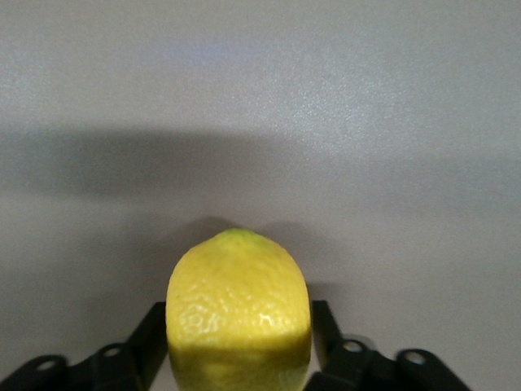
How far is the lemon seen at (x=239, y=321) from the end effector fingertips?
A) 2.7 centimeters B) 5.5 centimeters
B) 5.5 centimeters
